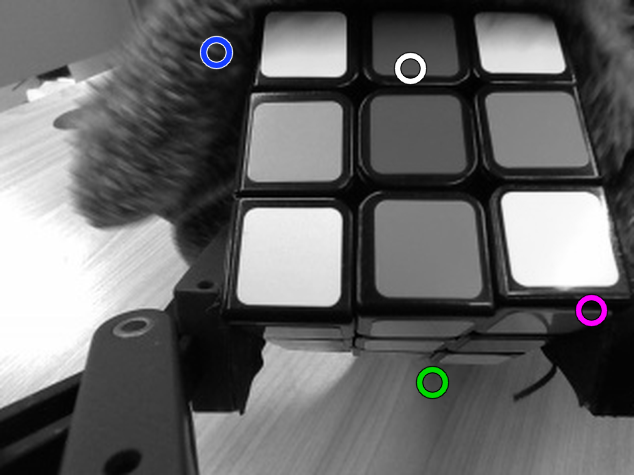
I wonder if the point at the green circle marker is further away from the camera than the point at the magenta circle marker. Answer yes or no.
Yes.
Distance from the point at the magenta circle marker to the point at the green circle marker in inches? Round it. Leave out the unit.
5
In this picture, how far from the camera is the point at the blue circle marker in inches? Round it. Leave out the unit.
4
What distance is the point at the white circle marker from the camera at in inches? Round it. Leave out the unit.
3
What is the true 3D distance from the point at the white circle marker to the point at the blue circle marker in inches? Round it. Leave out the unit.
2
